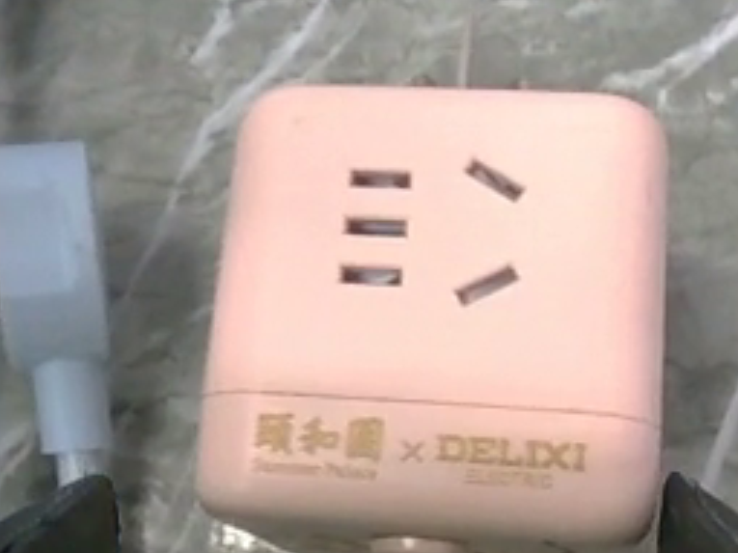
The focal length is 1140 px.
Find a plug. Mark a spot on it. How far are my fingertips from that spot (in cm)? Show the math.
Where the fingertips would meet: at (380, 514), depth ≈ 14.9 cm
Plug: at (435, 386), depth ≈ 13.5 cm
Ahead = object depth − fingertip depth = 13.5 − 14.9 = -1.4 cm
Right of the fingertips ≈ 0.7 cm
Down from the fingertips ≈ -1.7 cm
Total distance = √(ahead² + right² + down²) = √((-1.4)² + 0.7² + (-1.7)²) = 2.3 cm
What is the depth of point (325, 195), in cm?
14.4
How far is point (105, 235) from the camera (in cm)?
20.7
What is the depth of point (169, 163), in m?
0.209
